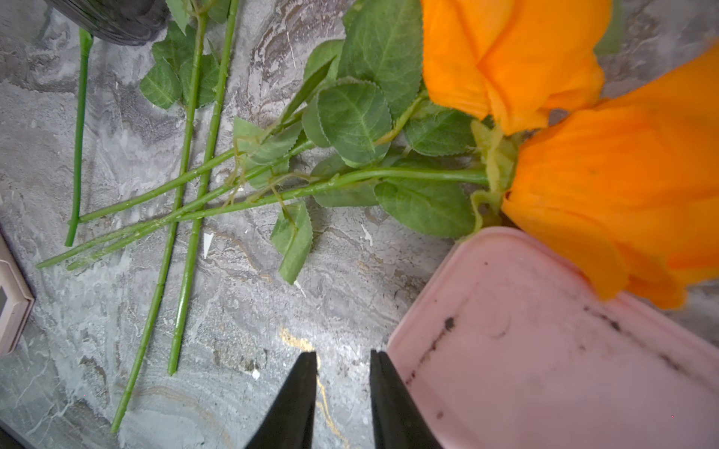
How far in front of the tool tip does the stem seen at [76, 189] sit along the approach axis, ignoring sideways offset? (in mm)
164

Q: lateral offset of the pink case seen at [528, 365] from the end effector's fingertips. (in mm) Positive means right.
67

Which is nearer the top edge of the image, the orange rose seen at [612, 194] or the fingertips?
the orange rose seen at [612, 194]

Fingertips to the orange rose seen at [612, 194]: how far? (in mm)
97

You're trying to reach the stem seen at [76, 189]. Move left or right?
left

